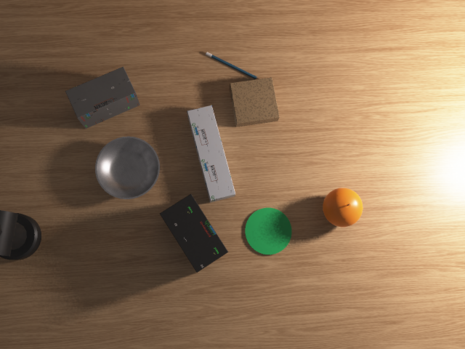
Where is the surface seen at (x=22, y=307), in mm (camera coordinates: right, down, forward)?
(-402, 255, 1005)

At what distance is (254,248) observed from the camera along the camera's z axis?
1051mm

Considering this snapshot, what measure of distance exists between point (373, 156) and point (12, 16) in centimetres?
81.6

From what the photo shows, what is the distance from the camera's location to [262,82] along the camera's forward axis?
1089 mm

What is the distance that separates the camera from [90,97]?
3.310 ft

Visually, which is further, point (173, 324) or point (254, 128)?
point (254, 128)

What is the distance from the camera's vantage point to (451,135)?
1128 mm

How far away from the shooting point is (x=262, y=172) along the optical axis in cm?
108.5

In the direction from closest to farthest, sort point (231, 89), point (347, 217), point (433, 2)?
point (347, 217) → point (231, 89) → point (433, 2)

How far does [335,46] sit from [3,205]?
2.513 ft

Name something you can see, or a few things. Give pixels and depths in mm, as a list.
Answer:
- bowl [127,167]: 1063 mm
- box [102,97]: 1010 mm

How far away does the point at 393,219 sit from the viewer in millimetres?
1086

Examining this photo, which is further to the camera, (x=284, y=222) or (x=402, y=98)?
(x=402, y=98)

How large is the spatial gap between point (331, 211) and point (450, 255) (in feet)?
0.914

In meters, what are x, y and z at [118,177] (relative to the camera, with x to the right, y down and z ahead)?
(-0.231, 0.005, 1.059)

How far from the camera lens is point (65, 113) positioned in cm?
107.9

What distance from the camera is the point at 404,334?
1.045 metres

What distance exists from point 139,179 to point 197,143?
13.7cm
